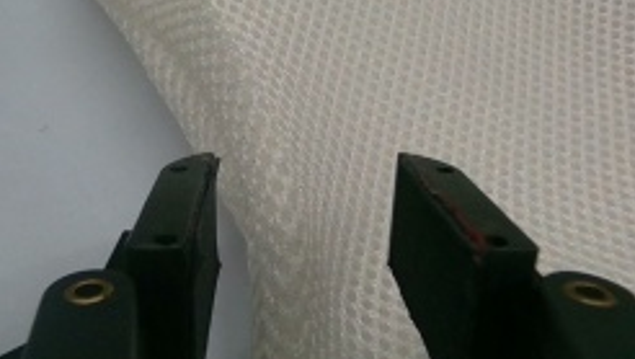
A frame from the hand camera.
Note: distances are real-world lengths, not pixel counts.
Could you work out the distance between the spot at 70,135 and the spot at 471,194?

11.8cm

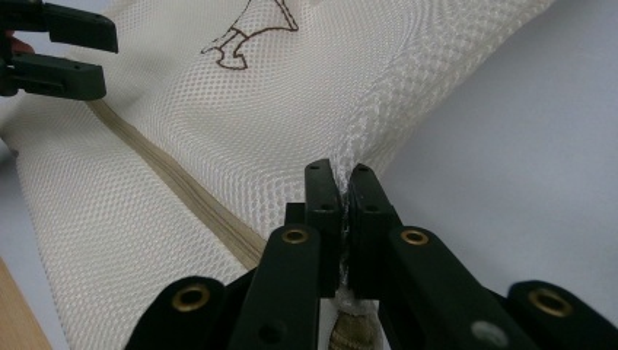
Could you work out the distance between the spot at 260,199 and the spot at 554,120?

16.2cm

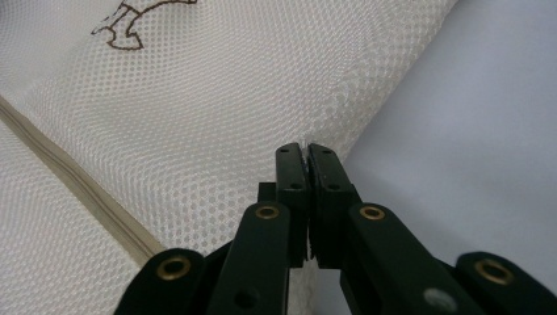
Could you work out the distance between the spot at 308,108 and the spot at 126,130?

11.2cm

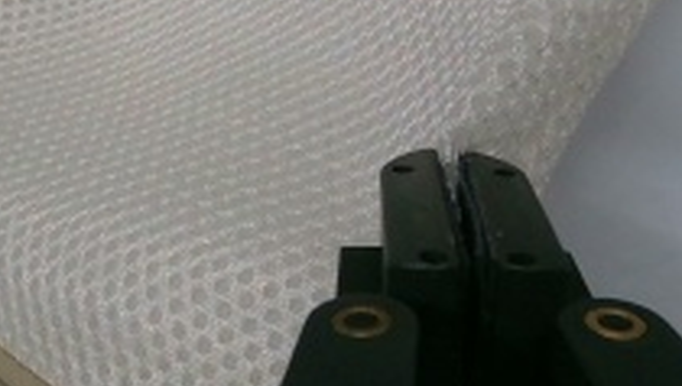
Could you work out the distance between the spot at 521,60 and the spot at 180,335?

7.5cm

